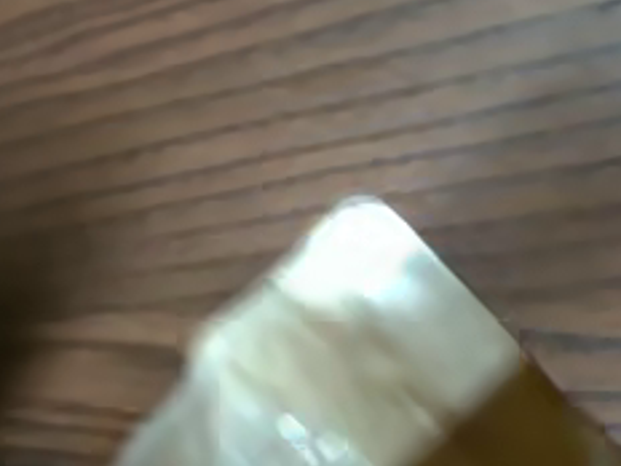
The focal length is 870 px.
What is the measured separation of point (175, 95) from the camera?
18.9cm

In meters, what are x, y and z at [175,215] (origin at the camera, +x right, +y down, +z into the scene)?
(-0.028, -0.004, 0.190)

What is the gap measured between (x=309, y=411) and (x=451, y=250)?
4.4 centimetres

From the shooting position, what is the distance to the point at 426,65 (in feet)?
0.554

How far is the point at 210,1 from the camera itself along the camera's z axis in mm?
185

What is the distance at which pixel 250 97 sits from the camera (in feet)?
0.599

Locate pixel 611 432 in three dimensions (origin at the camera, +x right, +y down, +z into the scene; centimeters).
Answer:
(5.7, 3.8, 16.0)

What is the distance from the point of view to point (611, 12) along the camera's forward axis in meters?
0.156

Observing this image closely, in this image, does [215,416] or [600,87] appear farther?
[215,416]

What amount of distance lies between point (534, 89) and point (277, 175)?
55 millimetres

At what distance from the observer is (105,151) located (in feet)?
0.641

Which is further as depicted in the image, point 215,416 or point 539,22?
point 215,416

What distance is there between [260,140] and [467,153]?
1.71 inches

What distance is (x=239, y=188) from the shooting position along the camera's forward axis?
0.184 metres

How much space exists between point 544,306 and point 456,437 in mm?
31

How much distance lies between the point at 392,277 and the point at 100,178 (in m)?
0.069

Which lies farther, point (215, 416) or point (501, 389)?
point (215, 416)

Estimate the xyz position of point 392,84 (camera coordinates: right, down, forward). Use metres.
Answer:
(0.017, -0.030, 0.171)

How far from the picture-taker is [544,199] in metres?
0.162

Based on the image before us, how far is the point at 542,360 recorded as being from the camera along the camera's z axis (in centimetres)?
16.4

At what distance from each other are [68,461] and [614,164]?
135 mm
